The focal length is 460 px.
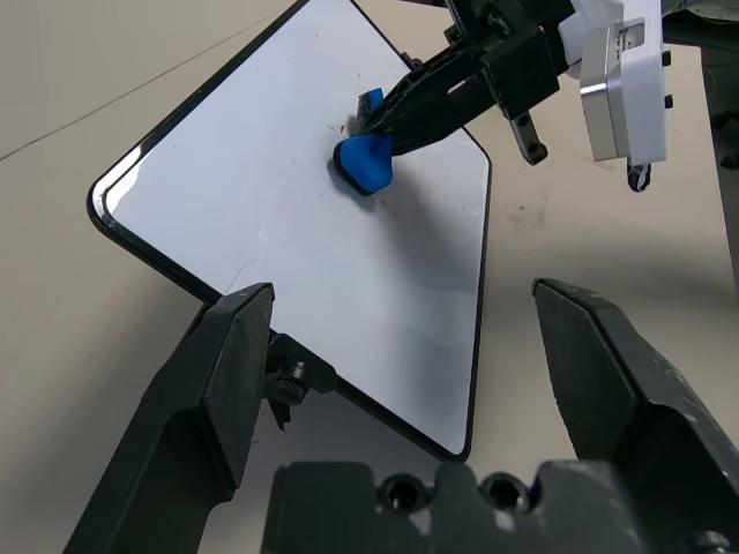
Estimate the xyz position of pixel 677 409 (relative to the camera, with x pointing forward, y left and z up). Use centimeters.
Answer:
(7.2, -4.9, -2.1)

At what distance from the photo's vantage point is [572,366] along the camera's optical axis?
3.96 inches

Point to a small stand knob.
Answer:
(288, 377)

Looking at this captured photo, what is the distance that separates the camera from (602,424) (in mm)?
86

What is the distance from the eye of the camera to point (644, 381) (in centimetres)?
7.8

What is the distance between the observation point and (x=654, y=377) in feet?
0.258

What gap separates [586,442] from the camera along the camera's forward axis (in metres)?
0.092

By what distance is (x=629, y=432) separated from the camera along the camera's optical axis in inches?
3.08

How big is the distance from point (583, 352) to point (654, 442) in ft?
0.075

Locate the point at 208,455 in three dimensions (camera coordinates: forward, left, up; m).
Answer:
(0.078, 0.028, -0.030)

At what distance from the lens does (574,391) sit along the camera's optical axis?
0.099 meters

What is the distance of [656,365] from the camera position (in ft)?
0.267
